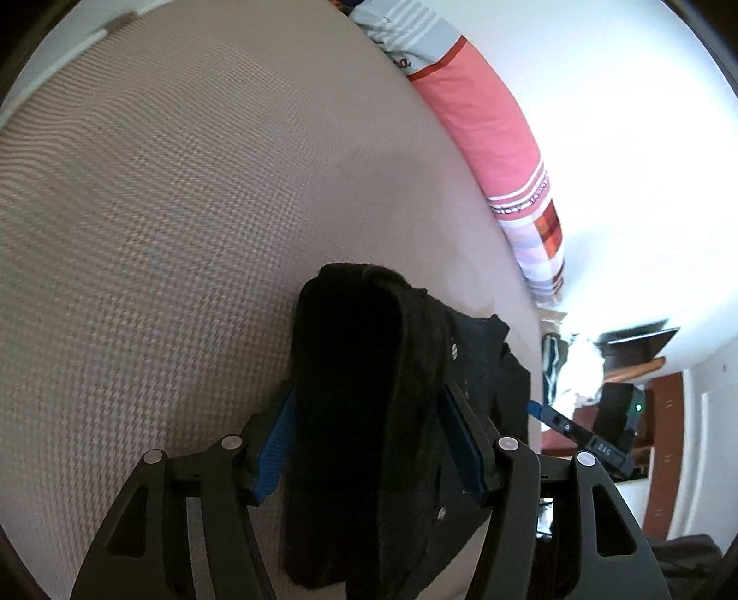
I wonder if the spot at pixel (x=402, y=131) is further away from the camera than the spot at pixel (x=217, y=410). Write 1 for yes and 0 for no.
1

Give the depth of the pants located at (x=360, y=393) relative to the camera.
The depth is 3.9 inches.

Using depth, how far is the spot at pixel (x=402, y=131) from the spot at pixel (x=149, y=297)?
I'd say 11.5 inches.

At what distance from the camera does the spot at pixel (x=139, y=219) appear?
Depth: 2.9 inches.

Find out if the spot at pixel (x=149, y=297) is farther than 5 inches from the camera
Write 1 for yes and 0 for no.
0

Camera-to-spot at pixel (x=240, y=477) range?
2.5 inches, roughly.

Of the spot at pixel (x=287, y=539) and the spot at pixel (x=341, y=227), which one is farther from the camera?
That's the spot at pixel (x=341, y=227).

